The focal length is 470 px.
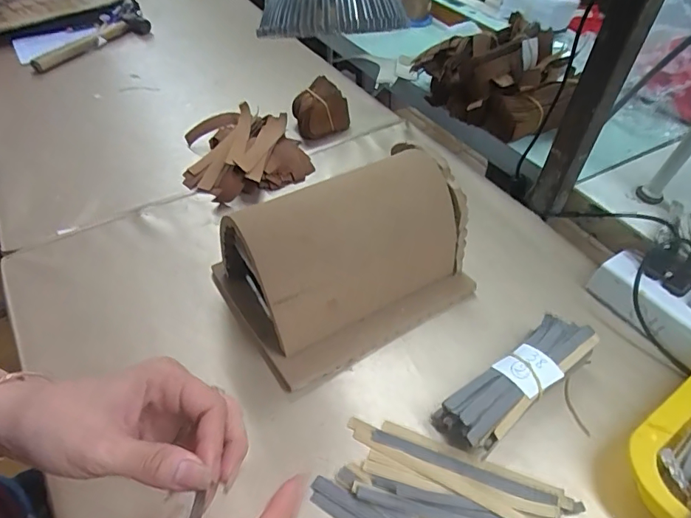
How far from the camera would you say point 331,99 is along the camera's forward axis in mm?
625

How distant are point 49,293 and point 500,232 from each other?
46.2 centimetres

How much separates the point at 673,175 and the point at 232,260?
1.491 ft

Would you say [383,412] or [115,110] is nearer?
[383,412]

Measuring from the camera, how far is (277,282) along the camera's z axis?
0.36 m

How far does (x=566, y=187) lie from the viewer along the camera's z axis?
50.9 centimetres

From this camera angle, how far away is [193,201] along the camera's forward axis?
53.9cm

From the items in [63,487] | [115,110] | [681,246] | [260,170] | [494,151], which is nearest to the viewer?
[63,487]

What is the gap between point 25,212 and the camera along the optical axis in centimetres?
53.0

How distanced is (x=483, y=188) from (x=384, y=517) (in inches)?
15.04

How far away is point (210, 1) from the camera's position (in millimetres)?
945

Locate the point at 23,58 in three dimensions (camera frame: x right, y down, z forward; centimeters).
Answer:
(-51.3, -32.0, 75.4)

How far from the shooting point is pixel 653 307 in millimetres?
424

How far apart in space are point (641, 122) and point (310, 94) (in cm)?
42.2

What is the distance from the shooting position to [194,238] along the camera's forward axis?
0.50m

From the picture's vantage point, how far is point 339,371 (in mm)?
399

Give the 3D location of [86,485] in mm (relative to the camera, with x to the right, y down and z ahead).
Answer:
(-176, 154, 321)

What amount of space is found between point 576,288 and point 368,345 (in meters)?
0.22

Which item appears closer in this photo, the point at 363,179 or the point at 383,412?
the point at 383,412

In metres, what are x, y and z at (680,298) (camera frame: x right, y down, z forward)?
(0.296, 0.035, 0.418)

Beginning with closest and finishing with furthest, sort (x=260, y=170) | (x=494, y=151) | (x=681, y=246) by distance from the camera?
1. (x=681, y=246)
2. (x=260, y=170)
3. (x=494, y=151)

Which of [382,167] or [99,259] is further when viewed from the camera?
[99,259]
